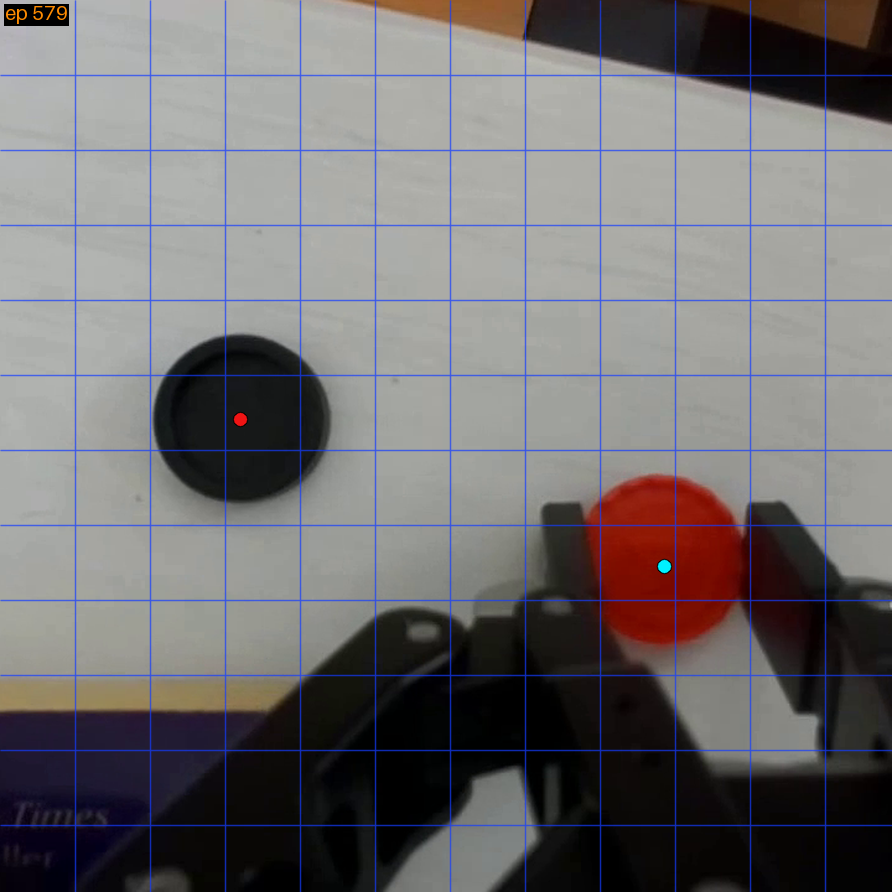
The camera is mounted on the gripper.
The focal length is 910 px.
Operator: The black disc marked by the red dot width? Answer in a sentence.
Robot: For the black disc marked by the red dot, the width is 0.032 m.
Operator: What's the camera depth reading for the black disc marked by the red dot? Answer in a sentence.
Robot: The black disc marked by the red dot sits 0.171 m from the camera.
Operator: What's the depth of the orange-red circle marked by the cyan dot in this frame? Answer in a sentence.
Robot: The estimated depth of the orange-red circle marked by the cyan dot from the camera is 0.167 m.
